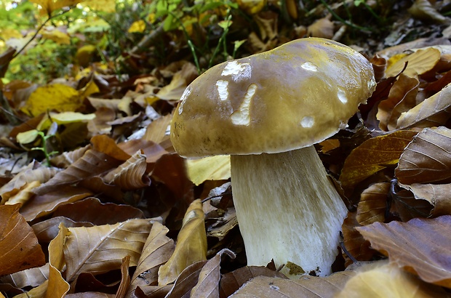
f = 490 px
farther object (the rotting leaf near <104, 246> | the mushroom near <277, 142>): the rotting leaf
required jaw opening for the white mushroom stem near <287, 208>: 2.3 inches
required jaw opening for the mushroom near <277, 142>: 4.4 inches
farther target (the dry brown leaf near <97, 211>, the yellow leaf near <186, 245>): the dry brown leaf
